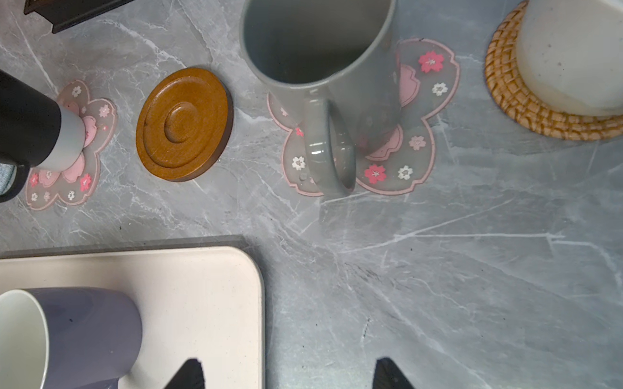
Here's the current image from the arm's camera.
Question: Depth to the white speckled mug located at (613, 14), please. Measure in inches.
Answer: 5.4

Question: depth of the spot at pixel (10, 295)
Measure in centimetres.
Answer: 22.2

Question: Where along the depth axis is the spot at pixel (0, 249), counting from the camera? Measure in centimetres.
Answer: 36.5

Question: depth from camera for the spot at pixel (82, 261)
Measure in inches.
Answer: 12.4

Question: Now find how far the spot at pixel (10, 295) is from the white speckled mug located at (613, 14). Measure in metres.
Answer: 0.381

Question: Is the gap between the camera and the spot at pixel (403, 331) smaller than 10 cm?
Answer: No.

